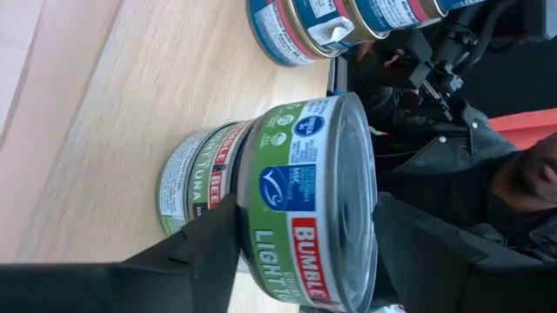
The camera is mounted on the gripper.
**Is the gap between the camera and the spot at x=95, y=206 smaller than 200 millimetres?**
yes

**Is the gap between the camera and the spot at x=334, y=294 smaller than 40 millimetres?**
no

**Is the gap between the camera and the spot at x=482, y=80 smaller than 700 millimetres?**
no

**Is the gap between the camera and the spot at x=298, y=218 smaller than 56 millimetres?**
no

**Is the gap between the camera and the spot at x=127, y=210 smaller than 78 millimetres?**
no

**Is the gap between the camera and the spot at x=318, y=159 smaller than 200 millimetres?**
yes

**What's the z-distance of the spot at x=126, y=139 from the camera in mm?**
150 millimetres

